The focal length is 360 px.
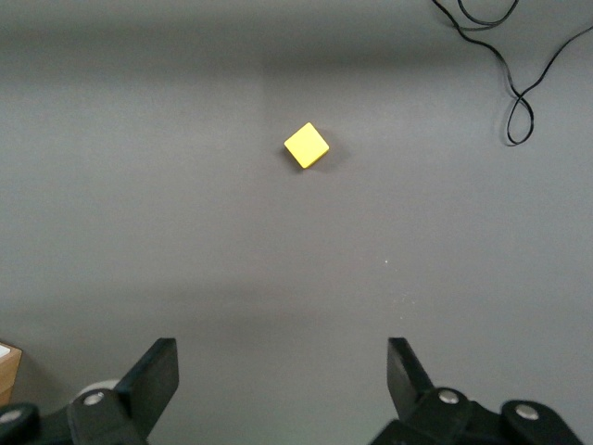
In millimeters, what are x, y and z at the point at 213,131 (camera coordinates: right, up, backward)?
(-143, 155, -599)

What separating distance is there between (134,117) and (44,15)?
0.22 metres

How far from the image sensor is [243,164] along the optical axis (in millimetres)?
603

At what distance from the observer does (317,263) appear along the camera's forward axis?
2.024ft

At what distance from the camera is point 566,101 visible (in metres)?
0.56

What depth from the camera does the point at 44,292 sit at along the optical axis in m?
0.66

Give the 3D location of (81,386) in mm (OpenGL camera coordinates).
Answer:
(-418, -311, -681)

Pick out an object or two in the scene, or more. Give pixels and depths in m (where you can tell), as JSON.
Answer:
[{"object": "looped black cable", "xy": [521, 95]}, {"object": "block", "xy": [306, 146], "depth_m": 0.544}]

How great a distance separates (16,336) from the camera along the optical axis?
2.220 feet

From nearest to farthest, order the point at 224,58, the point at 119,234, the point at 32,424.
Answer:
1. the point at 32,424
2. the point at 224,58
3. the point at 119,234

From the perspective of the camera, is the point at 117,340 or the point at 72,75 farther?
the point at 117,340

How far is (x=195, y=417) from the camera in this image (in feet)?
2.21

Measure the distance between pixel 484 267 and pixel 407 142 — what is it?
24.7 centimetres

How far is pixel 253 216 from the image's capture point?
61.4 centimetres

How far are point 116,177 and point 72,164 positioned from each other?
0.270ft

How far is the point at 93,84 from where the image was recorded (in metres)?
0.60

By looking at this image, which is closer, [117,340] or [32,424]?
[32,424]

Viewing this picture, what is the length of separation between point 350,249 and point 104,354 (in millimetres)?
500
